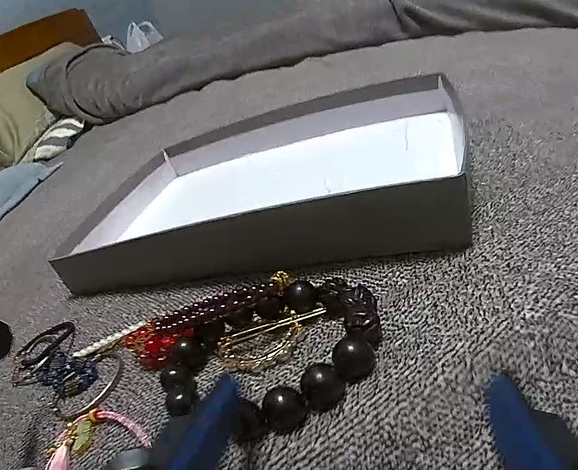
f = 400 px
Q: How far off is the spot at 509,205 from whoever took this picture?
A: That's 7.0 inches.
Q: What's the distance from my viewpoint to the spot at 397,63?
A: It's about 20.8 inches away.
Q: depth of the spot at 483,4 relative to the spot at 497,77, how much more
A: By about 9.2 inches.
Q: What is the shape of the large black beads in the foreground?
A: The large black beads are round.
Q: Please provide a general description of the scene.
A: Several bracelets and beaded pieces of jewellery lie on a grey textured fabric surface that appears to be a bed. An empty open box with a pale interior rests behind them. Pillows and bunched grey fabric are visible in the background.
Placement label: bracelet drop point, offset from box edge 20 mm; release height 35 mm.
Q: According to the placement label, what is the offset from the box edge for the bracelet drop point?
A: The offset is 20 mm.
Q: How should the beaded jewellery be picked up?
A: Gently, without pulling on the strands.
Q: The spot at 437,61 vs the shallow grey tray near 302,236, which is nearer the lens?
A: That's the shallow grey tray near 302,236.
